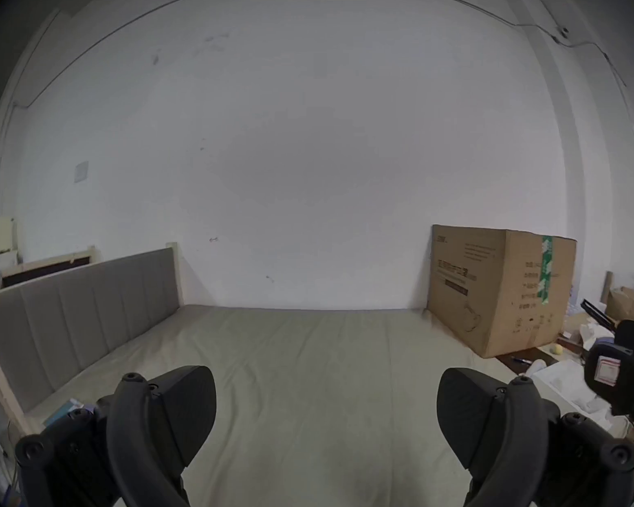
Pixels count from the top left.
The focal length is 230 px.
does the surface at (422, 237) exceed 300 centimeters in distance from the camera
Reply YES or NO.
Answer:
NO.
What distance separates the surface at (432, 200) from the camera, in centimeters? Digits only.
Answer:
121.2
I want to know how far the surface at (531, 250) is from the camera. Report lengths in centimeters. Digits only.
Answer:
61.7
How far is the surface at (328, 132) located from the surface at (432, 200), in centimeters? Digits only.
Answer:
70.1
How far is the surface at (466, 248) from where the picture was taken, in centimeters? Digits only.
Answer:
88.3
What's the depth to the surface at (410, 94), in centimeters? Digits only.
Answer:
112.7
